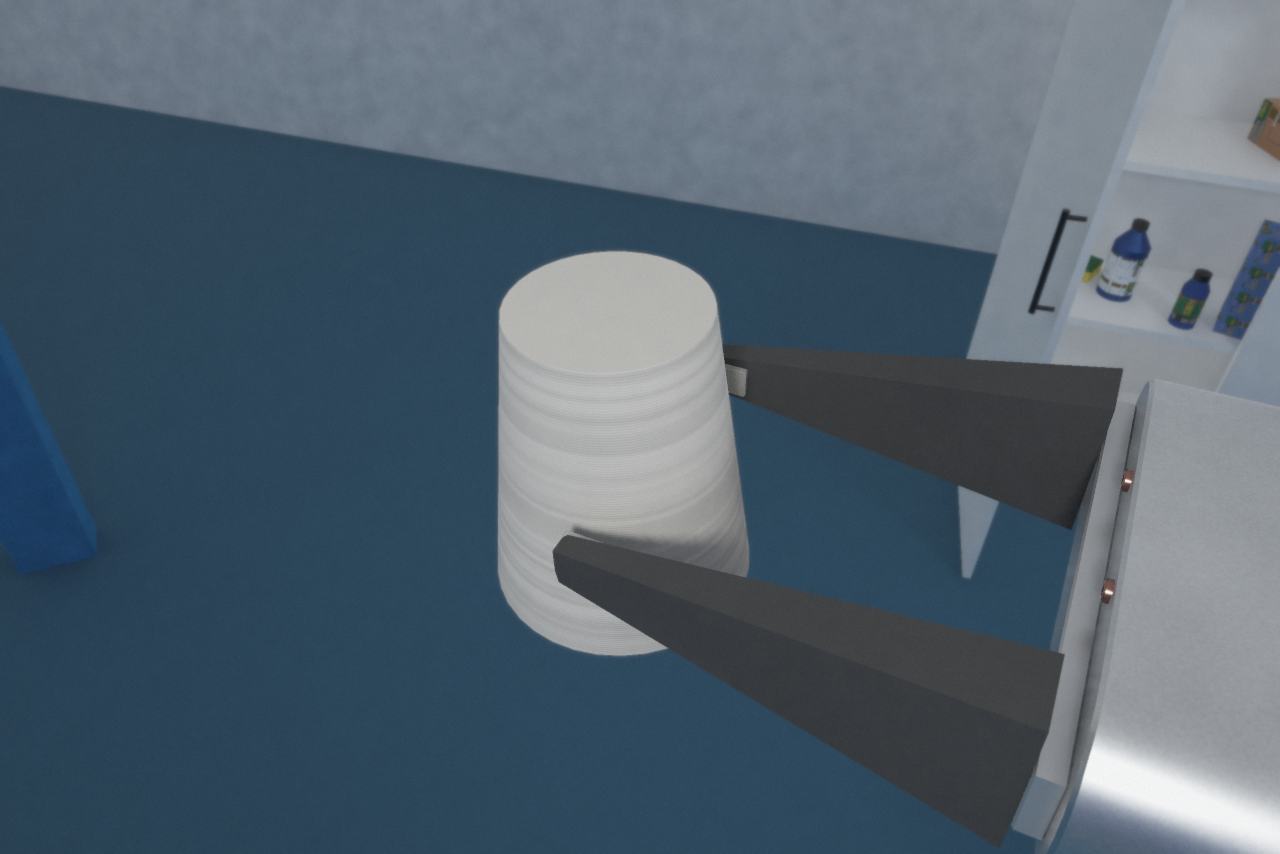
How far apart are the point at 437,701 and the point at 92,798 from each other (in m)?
0.506

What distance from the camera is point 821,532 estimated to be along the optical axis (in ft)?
6.219

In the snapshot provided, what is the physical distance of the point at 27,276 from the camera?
2.499 m

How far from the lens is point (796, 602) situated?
0.196 metres

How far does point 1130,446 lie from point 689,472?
0.344ft

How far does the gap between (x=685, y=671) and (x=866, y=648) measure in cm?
150.1

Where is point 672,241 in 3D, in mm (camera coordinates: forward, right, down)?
(2739, 91, -517)

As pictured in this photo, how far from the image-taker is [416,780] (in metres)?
1.474

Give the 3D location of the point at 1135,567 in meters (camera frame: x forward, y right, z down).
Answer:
(0.186, 0.094, 0.027)

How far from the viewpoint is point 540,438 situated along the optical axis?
22.3cm

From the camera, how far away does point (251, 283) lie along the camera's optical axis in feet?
8.225

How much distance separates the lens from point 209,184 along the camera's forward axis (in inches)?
114.64

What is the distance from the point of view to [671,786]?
147.9 cm

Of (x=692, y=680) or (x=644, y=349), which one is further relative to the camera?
(x=692, y=680)

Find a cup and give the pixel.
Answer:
(612,434)

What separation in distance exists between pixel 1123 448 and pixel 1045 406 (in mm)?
20

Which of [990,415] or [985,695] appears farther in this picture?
[990,415]

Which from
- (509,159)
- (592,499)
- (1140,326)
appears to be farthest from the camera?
(509,159)
